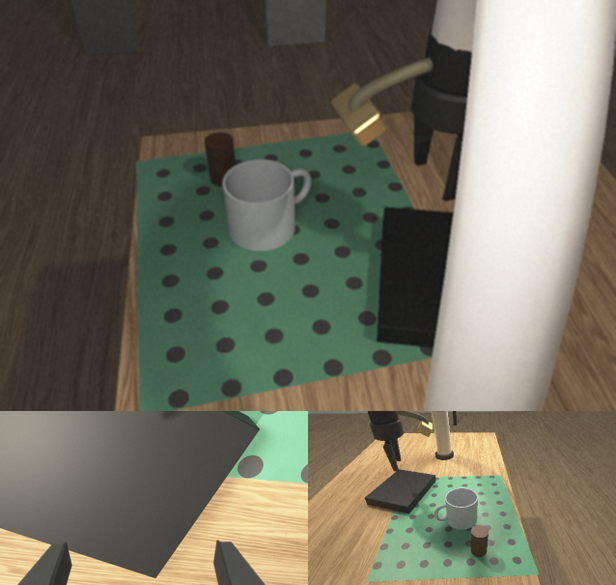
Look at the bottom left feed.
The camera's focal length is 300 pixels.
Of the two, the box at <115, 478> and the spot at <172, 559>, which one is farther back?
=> The spot at <172, 559>
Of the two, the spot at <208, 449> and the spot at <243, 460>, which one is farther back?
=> The spot at <243, 460>
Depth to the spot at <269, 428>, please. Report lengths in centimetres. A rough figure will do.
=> 24 centimeters
